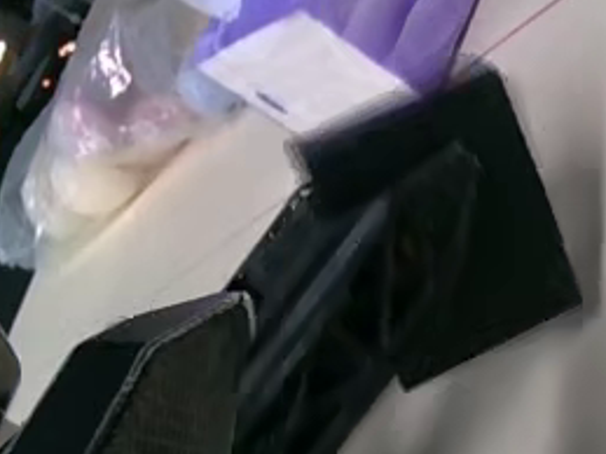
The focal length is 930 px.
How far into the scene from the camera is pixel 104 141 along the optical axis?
592mm

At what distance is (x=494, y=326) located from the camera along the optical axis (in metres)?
0.188

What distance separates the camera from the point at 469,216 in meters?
0.180

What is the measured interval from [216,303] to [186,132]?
1.567ft

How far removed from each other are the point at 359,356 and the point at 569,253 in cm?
5.5

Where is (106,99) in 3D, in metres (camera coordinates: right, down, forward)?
(-0.114, -0.075, 0.569)

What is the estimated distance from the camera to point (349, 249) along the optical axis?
17.2cm

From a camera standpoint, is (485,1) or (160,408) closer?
(160,408)

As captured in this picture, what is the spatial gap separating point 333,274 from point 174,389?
0.092m

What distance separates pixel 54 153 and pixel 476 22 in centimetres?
38.4

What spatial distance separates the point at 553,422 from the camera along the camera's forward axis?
17.7 cm

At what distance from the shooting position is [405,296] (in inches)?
6.98

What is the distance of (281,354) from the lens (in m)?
0.172

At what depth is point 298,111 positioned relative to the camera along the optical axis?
0.367m

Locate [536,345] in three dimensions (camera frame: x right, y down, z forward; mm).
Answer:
(50, 25, 193)

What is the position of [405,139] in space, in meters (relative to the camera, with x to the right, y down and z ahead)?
(0.020, -0.017, 0.182)

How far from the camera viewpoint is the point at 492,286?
187 millimetres

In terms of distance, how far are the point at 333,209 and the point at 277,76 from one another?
0.177 meters
